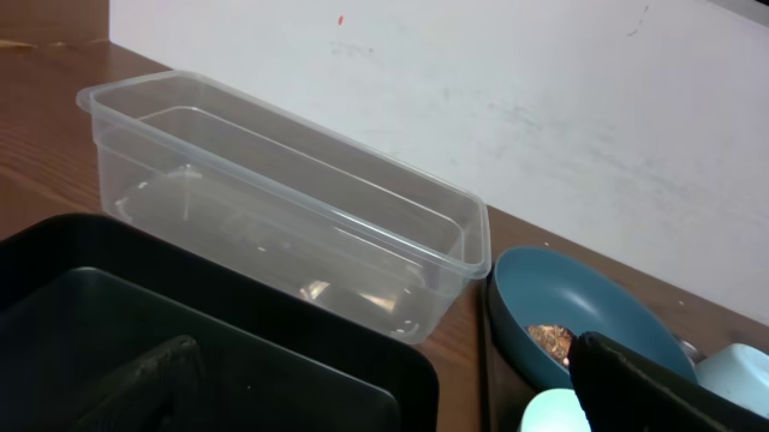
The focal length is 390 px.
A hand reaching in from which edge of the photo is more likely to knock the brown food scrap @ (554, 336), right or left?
Right
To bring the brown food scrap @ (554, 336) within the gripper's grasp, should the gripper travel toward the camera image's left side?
No
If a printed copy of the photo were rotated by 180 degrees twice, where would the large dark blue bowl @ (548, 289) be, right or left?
Right
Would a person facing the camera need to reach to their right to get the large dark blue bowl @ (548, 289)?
No
